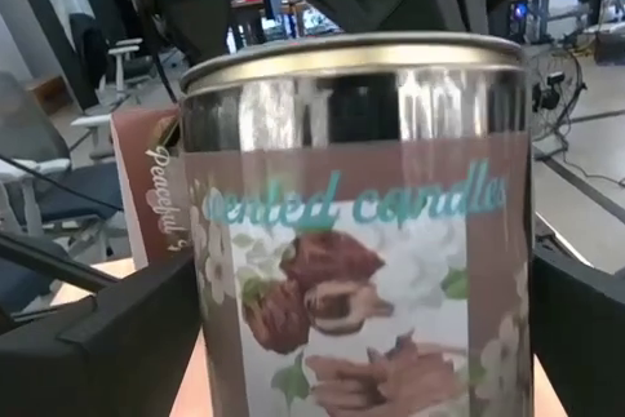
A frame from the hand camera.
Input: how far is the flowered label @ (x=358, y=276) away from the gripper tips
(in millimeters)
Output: 41 millimeters.
